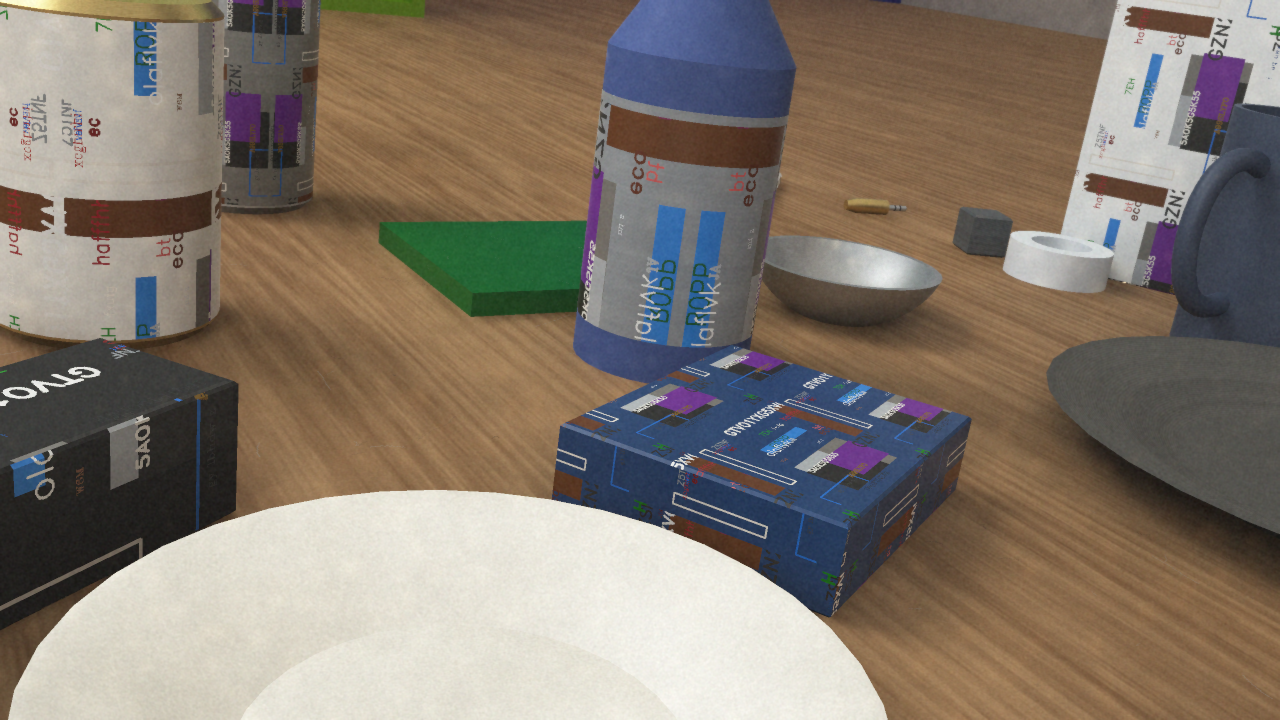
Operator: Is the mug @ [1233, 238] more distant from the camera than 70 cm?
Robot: No.
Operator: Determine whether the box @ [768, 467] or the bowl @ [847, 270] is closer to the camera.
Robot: The box is nearer the lens.
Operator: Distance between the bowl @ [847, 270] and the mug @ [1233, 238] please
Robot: About 16.7 cm.
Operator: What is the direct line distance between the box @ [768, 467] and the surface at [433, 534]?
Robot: Approximately 8.8 cm.
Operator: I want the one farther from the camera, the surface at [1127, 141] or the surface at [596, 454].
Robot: The surface at [1127, 141] is further away.
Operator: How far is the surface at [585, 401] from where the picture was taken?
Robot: Estimated at 41.3 cm.
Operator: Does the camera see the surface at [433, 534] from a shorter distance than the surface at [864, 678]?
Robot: No.
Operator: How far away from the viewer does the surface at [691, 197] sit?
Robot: The surface at [691, 197] sits about 41.5 cm away.
